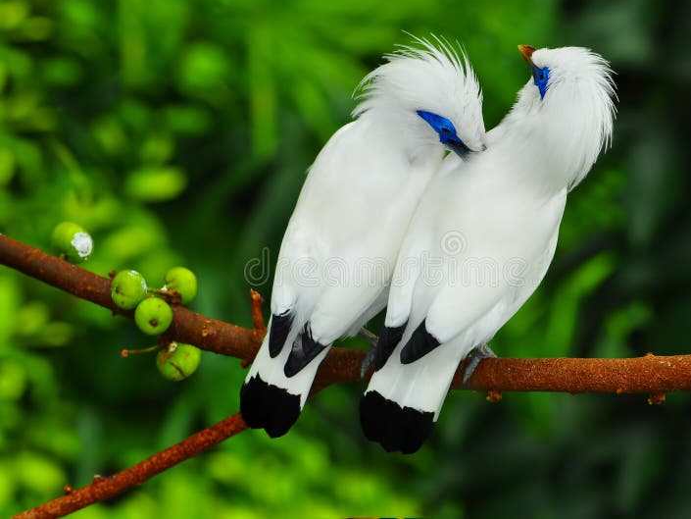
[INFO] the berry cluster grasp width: 5 cm
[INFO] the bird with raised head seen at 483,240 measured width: 7 cm
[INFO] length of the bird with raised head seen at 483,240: 23 cm
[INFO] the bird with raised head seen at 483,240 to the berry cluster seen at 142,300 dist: 18 cm
